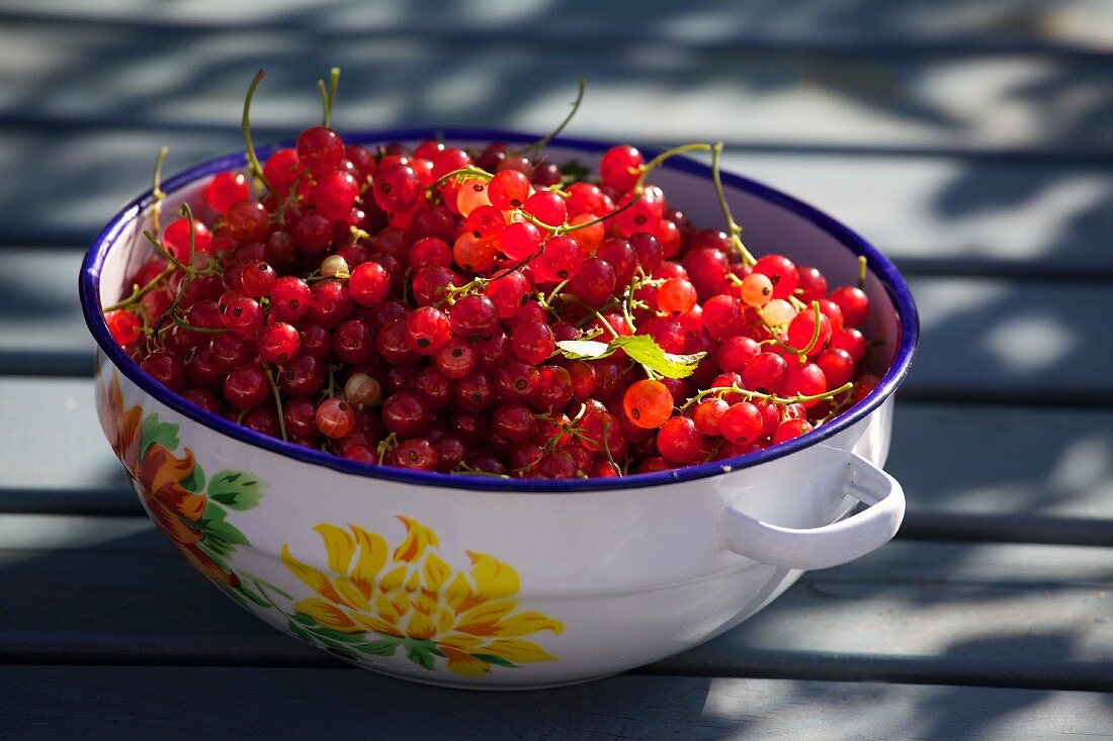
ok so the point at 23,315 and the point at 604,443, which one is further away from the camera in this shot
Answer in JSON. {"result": "point at 23,315"}
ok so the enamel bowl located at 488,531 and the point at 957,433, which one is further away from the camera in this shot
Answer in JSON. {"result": "point at 957,433"}
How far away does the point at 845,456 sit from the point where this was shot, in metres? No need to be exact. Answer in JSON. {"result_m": 0.52}
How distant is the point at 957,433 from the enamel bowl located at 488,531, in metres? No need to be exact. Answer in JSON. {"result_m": 0.26}
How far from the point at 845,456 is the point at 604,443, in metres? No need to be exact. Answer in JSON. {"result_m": 0.06}
